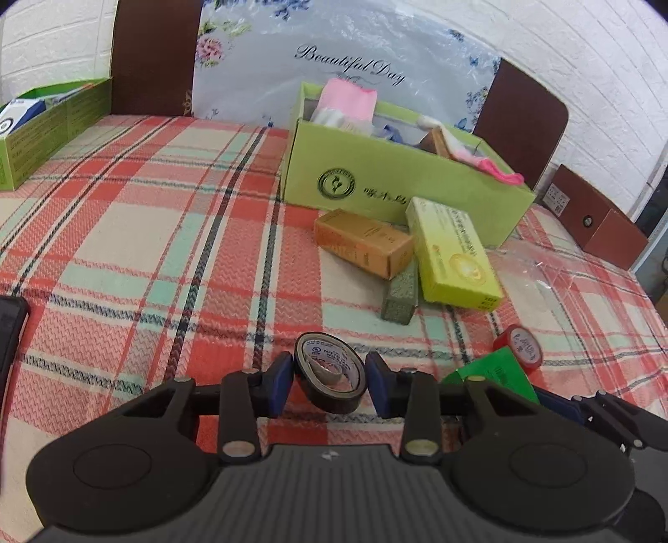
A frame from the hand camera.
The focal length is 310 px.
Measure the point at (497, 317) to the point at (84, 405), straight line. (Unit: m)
0.339 metres or so.

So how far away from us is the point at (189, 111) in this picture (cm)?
It's roughly 42.9 centimetres from the lens.

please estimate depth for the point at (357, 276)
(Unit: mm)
Approximately 258 millimetres.

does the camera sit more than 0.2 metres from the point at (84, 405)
No.

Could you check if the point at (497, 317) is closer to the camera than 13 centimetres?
No.

